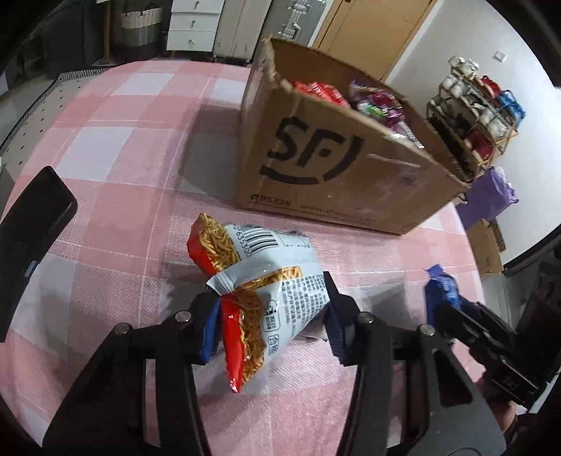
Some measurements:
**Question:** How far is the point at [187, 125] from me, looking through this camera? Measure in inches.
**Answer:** 8.1 inches

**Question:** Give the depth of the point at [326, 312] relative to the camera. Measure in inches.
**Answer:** 3.8 inches

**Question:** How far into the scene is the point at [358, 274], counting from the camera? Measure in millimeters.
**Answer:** 179 millimeters

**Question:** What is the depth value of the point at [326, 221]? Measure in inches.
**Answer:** 7.7 inches

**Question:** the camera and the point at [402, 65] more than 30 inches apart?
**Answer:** Yes

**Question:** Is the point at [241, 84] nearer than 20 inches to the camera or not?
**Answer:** Yes

